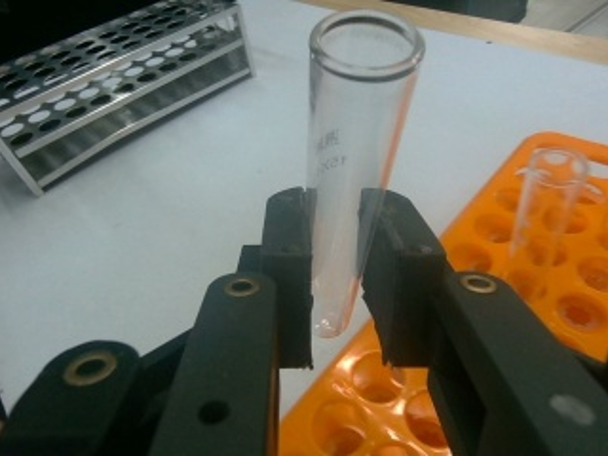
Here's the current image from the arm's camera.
is point <449, 152> further away than 5 inches from cam
True or false? True.
please estimate depth for point <500, 33>
[inches] Roughly is fine. Digits only. 19
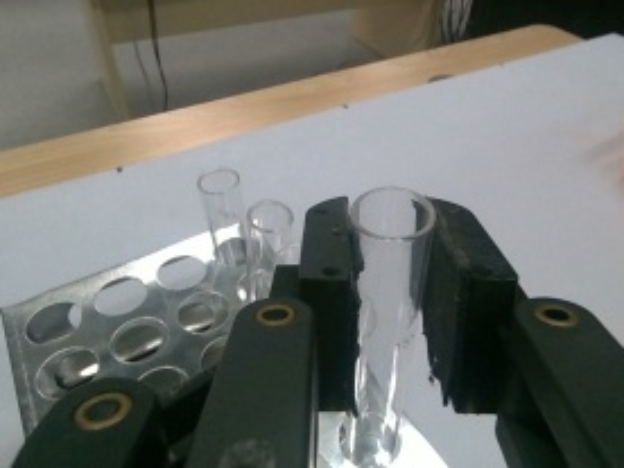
is point <487, 182> further away than 9 inches from cam
True or false? True.
please estimate depth for point <417, 12>
[inches] Roughly is fine. Digits only. 71
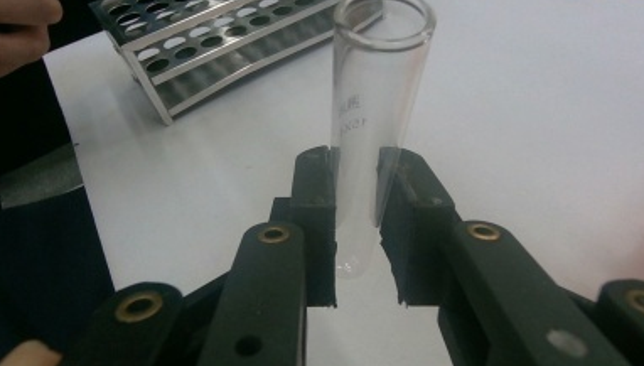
is point <167, 243> further away than 4 inches from cam
True or false? True.
please estimate depth for point <589, 41>
[inches] Roughly is fine. Digits only. 12
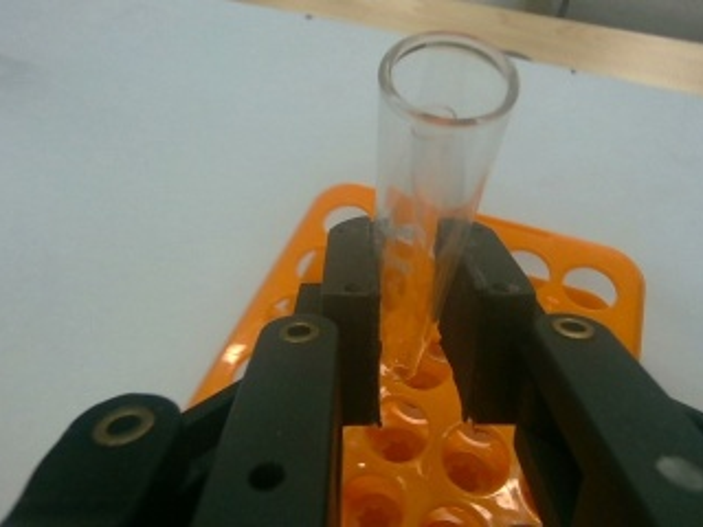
is point <574, 132> further away than 20 inches from cam
True or false? False.
please estimate depth for point <354, 277>
[inches] Roughly is fine. Digits only. 3
